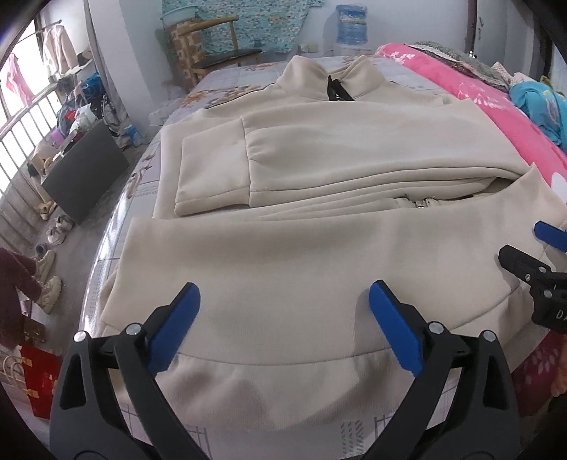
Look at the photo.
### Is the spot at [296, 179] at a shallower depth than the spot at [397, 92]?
yes

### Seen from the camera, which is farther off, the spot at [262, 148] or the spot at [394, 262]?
The spot at [262, 148] is further away.

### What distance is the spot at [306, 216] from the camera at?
13.9cm.

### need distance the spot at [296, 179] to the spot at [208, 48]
My estimate is 201.2cm.

